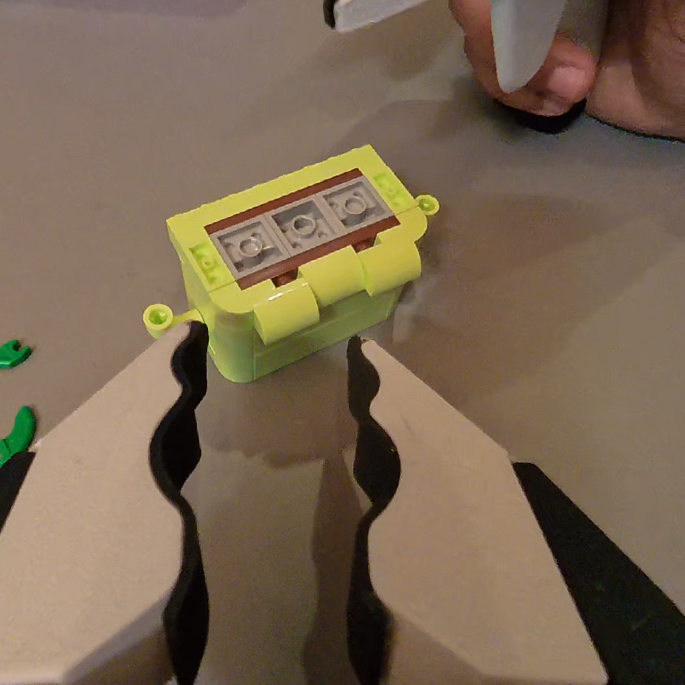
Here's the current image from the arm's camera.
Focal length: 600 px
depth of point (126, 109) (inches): 9.1
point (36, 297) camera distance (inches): 7.3
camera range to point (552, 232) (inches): 8.9
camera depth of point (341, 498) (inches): 6.6
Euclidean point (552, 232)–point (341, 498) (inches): 5.0
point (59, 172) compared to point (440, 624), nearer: point (440, 624)
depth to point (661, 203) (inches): 9.5
